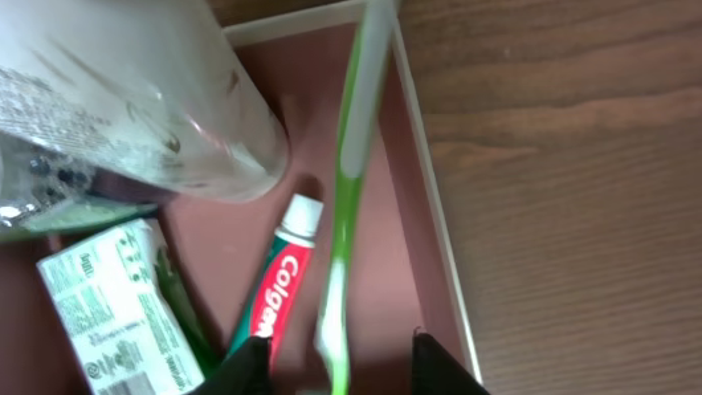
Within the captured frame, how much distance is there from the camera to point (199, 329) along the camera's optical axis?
21.4 centimetres

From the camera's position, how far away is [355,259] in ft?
0.74

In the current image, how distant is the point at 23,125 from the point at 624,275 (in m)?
0.26

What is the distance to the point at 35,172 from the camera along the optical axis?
125 millimetres

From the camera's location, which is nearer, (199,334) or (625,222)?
(199,334)

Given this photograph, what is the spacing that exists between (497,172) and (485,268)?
51mm

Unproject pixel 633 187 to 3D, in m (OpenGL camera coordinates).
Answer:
(0.149, 0.005, -0.233)

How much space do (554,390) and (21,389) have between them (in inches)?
10.30

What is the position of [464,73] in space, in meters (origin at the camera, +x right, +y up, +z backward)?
(0.060, 0.065, -0.232)

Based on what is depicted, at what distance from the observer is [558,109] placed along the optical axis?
233 mm

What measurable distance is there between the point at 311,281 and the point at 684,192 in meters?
0.20

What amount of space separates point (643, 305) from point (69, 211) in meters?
0.27

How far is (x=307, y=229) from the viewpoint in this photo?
20.8 centimetres

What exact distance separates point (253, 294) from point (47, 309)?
0.357 ft

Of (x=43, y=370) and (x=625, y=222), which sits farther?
(x=625, y=222)

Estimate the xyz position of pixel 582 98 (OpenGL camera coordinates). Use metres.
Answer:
(0.122, 0.052, -0.233)

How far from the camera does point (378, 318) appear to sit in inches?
8.90

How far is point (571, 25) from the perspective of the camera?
23.4 centimetres

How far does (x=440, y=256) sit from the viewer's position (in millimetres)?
144

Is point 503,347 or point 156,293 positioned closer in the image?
point 156,293

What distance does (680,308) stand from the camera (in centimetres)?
23.3
